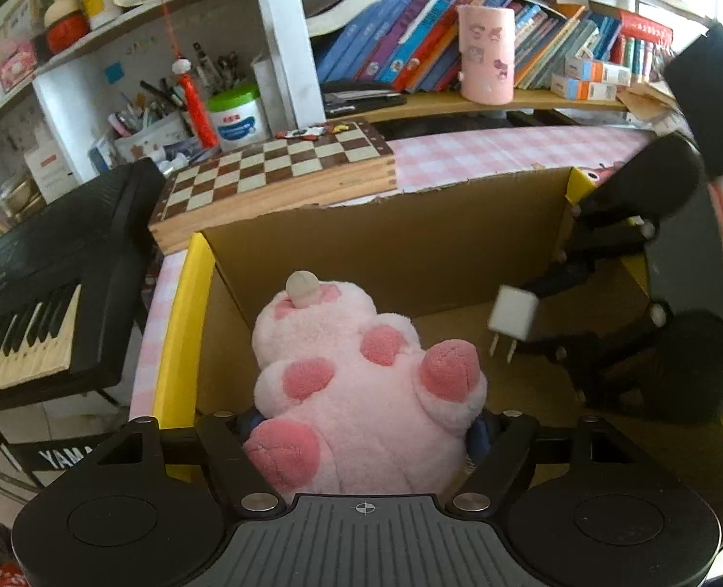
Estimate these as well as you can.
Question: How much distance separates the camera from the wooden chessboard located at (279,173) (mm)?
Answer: 370 mm.

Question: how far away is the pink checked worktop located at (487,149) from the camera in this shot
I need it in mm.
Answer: 451 mm.

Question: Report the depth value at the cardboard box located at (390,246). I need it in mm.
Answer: 224 mm.

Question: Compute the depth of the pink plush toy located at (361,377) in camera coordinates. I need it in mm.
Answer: 106 mm.

